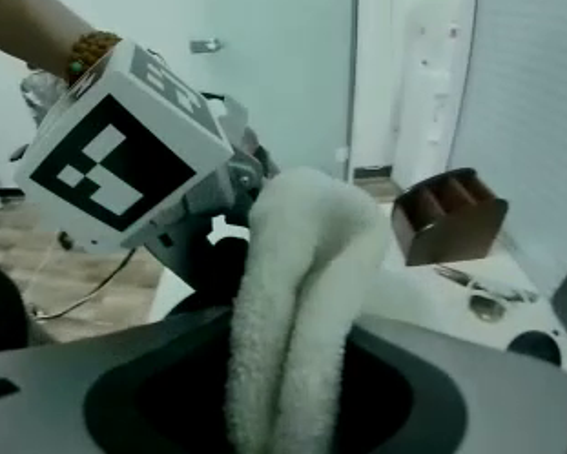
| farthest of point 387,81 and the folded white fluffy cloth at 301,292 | point 387,81 |
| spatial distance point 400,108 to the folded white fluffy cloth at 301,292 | 1.9 meters |
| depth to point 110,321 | 1.2 meters |
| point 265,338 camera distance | 0.1 meters |
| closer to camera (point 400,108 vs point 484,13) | point 484,13 |
